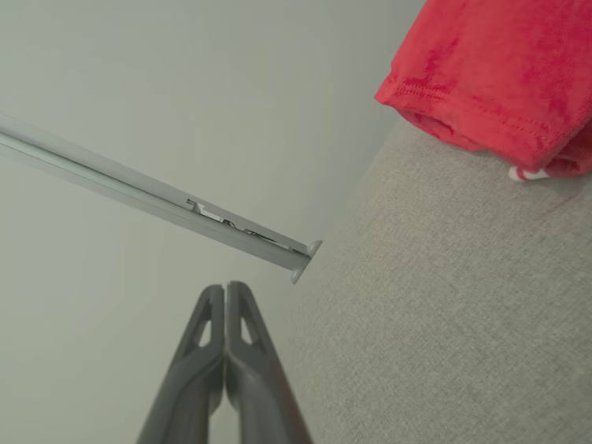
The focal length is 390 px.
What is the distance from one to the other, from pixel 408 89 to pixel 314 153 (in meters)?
0.447

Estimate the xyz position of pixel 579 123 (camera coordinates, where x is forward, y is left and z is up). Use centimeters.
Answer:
(18.7, -11.5, 4.0)

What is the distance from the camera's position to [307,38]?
0.663 meters

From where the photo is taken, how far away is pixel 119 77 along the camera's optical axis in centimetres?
63.4

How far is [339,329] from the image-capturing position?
314mm

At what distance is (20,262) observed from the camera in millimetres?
709

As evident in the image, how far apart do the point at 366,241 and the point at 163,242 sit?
1.678ft

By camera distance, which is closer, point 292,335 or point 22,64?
point 292,335

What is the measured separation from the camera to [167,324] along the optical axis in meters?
0.809

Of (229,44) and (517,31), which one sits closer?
(517,31)

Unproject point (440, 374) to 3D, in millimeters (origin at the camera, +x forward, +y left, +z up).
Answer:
(212, -73, -79)

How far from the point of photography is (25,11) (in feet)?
1.887

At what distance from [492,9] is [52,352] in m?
0.954

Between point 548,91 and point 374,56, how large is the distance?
0.535 meters

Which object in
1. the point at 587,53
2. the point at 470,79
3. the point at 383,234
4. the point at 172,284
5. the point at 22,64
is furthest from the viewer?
the point at 172,284

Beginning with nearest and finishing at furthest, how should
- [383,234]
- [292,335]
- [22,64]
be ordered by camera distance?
1. [383,234]
2. [292,335]
3. [22,64]

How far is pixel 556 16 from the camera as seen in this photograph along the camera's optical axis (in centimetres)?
20.2

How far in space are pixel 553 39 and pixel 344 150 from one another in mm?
542

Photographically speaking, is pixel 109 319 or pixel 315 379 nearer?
pixel 315 379

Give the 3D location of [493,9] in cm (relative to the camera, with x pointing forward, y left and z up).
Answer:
(23.5, -10.1, 11.1)

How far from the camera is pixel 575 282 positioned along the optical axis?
18.0 centimetres

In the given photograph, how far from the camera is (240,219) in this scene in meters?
0.759

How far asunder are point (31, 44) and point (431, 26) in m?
0.625
